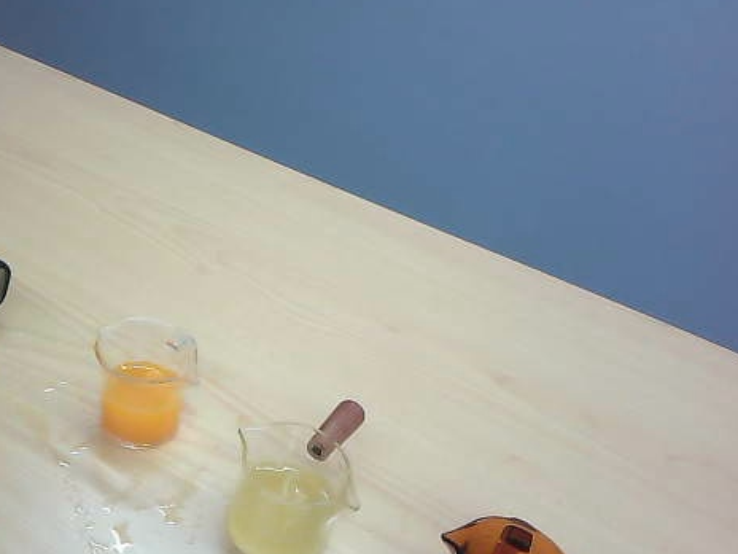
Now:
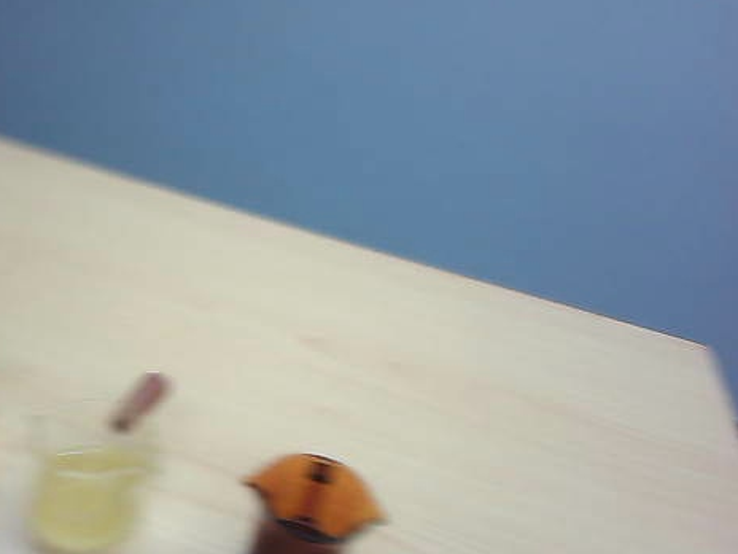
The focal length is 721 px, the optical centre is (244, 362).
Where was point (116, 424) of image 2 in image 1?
[314, 449]
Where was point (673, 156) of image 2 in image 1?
out of view
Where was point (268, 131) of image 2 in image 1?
[484, 153]
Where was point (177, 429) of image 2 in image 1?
[364, 456]
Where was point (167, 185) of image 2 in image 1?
[367, 195]
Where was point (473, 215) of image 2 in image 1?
[699, 268]
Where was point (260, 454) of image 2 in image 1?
[445, 497]
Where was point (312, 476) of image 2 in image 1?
[511, 541]
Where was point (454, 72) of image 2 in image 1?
[707, 116]
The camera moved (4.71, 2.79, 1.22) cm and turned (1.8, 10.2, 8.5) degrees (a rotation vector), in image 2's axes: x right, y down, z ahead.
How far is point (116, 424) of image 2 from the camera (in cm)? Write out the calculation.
Match in image 1: (314, 449)
Lens distortion: small
With the camera's turn undone = (314, 449) rotated by (-1.8, -10.2, -8.5) degrees = (200, 470)
Parallax in x = 200 - 116 = 84 px
Pixels from centre = 200 - 244 = -44 px
Depth = (focal length · move right - pixels from centre · move ahead) / parallax = (721 · 4.71 - (-44) · 1.22) / 84 = (3395.91 - (-53.68)) / 84 = 3449.59 / 84 = 41.1 cm
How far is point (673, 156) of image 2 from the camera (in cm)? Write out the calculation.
Match in image 1: out of view, so can't triangulate
Estimated depth ≈ 60.0 cm
